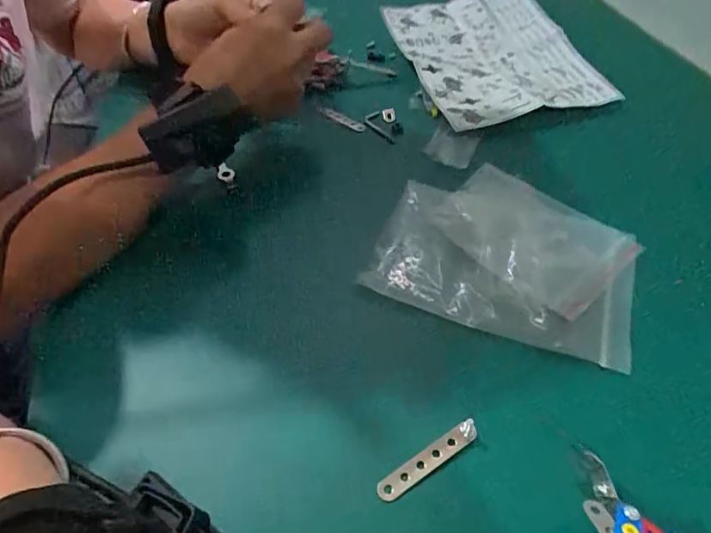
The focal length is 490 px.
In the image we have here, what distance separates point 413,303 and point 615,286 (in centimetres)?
12.5

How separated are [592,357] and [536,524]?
0.10 m

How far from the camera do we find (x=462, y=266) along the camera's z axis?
324 mm

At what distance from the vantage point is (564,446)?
24.4 cm

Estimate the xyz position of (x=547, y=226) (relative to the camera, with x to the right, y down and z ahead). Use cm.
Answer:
(13.2, -2.7, 33.7)

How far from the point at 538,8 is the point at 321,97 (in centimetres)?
25.3

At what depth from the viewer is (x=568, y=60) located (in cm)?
49.3

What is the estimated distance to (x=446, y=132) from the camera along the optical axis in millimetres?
434

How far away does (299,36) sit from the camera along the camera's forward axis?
0.38m

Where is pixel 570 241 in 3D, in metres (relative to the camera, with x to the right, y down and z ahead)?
(0.144, -0.016, 0.328)

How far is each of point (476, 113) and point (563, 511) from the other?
33.8 centimetres

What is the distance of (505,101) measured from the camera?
0.46 m

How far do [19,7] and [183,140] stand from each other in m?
0.27

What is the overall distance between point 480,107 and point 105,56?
472 mm

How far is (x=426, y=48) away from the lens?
52.7cm

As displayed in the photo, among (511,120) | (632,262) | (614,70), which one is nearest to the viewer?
(632,262)

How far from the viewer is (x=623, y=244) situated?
33.1 cm

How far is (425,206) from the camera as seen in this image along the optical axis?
36.0 cm

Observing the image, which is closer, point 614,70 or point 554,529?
point 554,529

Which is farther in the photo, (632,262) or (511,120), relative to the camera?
(511,120)

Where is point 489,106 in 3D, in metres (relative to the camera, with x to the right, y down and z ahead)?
(0.125, -0.150, 0.457)

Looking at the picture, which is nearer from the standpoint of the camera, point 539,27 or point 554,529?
point 554,529

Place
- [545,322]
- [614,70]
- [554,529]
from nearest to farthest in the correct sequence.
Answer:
[554,529], [545,322], [614,70]
